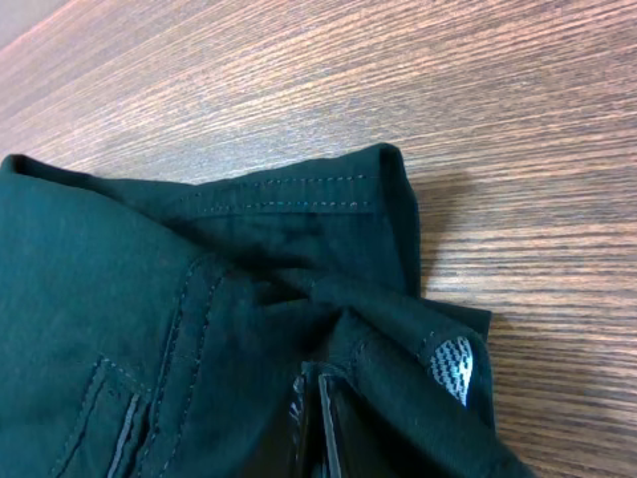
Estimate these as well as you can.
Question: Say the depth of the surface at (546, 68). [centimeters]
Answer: around 11.8cm

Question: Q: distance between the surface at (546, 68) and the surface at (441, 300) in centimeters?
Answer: around 7.1cm

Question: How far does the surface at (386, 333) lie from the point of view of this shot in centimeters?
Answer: around 10.8cm

